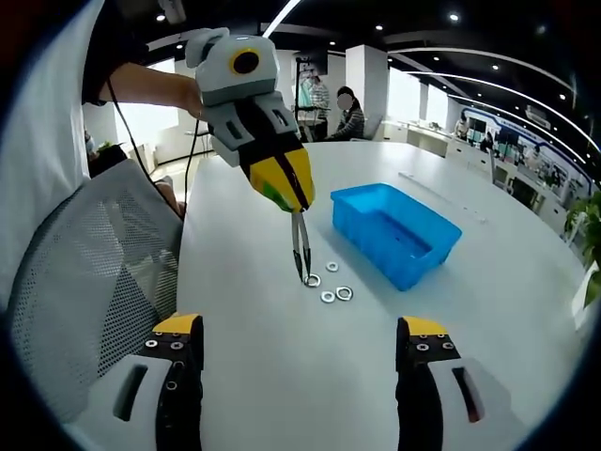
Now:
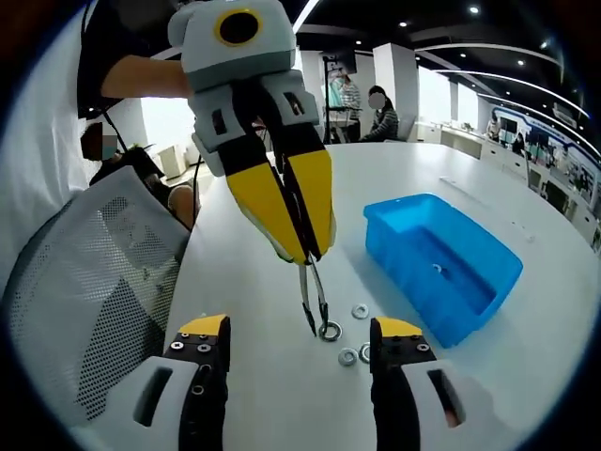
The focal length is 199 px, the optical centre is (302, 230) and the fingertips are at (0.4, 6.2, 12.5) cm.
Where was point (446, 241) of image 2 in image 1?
[399, 219]
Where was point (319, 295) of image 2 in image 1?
[303, 245]
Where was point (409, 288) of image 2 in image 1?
[369, 251]
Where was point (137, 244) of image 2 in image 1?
[137, 230]
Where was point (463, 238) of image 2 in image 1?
[412, 216]
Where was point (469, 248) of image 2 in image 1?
[417, 223]
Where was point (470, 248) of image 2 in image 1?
[418, 223]
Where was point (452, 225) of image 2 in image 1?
[402, 206]
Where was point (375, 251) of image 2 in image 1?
[340, 225]
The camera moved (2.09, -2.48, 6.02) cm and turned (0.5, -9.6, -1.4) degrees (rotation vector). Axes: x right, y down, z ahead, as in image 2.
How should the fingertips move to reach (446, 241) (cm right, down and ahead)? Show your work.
Match in image 1: (399, 219)
Lens distortion: too large to triangulate
Depth ≈ 20.9 cm
Right of the camera ≈ 18.8 cm
Down from the camera ≈ 1.4 cm
From the fingertips = (right, down, depth) - fingertips = (18.8, 1.4, 20.9) - (0.4, 6.2, 12.5) = (18.4, -4.8, 8.4) cm
Between the fingers? no
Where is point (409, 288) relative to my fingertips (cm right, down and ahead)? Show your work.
Match in image 1: (369, 251)
Lens distortion: too large to triangulate
Depth ≈ 15.6 cm
Right of the camera ≈ 9.8 cm
Down from the camera ≈ 5.4 cm
From the fingertips = (right, down, depth) - fingertips = (9.8, 5.4, 15.6) - (0.4, 6.2, 12.5) = (9.4, -0.8, 3.1) cm
Between the fingers? no
